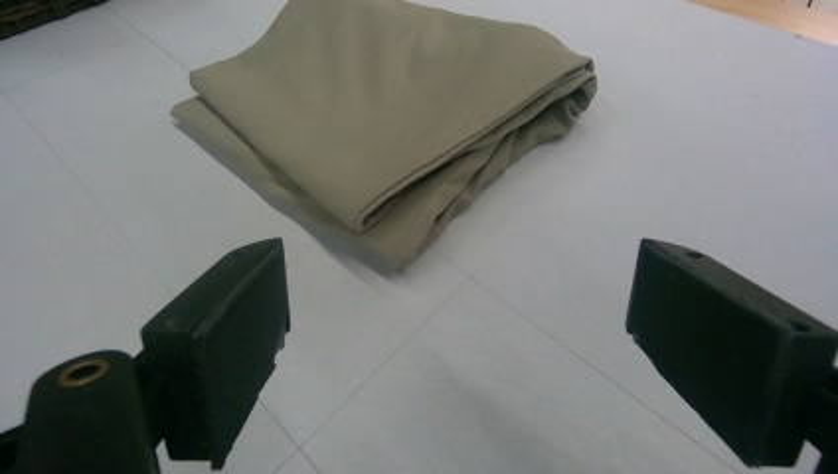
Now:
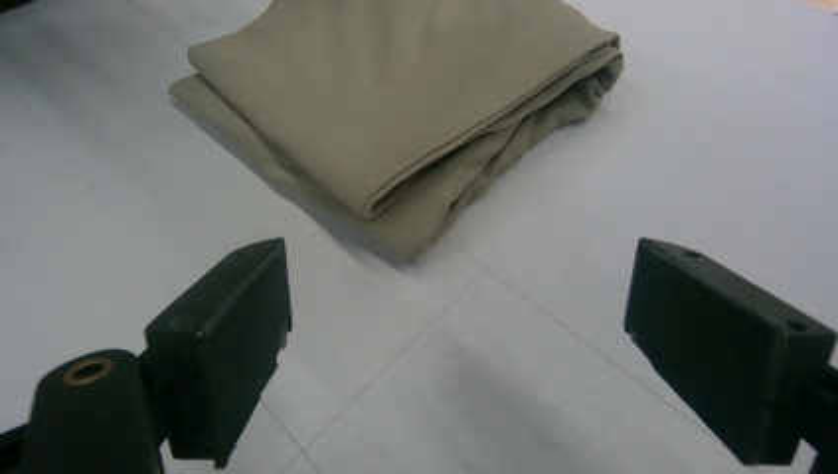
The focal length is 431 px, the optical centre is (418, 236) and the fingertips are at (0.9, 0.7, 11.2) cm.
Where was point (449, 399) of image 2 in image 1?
[436, 399]
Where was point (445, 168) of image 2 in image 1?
[431, 184]
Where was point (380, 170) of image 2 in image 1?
[370, 186]
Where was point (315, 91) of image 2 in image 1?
[309, 113]
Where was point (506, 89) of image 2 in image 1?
[488, 110]
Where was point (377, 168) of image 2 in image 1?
[367, 184]
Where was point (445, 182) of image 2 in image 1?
[431, 197]
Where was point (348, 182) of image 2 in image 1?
[341, 198]
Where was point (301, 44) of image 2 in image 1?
[296, 68]
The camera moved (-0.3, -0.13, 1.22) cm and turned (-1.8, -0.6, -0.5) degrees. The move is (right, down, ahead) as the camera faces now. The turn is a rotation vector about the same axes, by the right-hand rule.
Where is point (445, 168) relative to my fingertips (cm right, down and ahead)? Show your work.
Match in image 1: (431, 184)
Lens distortion: small
With the camera's turn undone = (431, 184) rotated by (1.8, 0.6, 0.5) degrees = (436, 170)
Parallax in x = 436 - 445 = -9 px, too small to triangulate
Depth ~ 17.4 cm
Right of the camera = (x - centre x) * depth / focal length = (445 - 418) * 17.4 / 431 = 1.1 cm
Down from the camera = (y - centre y) * depth / focal length = (168 - 236) * 17.4 / 431 = -2.7 cm
From the fingertips = (right, down, depth) - fingertips = (1.1, -2.7, 17.4) - (0.9, 0.7, 11.2) = (0.2, -3.4, 6.2) cm
Between the fingers? no
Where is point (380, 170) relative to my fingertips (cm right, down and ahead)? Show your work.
Match in image 1: (370, 186)
Lens distortion: small
With the camera's turn undone = (370, 186) rotated by (1.8, 0.6, 0.5) degrees = (375, 172)
Parallax in x = 375 - 380 = -5 px, too small to triangulate
Depth ~ 16.4 cm
Right of the camera = (x - centre x) * depth / focal length = (380 - 418) * 16.4 / 431 = -1.4 cm
Down from the camera = (y - centre y) * depth / focal length = (170 - 236) * 16.4 / 431 = -2.5 cm
From the fingertips = (right, down, depth) - fingertips = (-1.4, -2.5, 16.4) - (0.9, 0.7, 11.2) = (-2.3, -3.2, 5.2) cm
Between the fingers? no
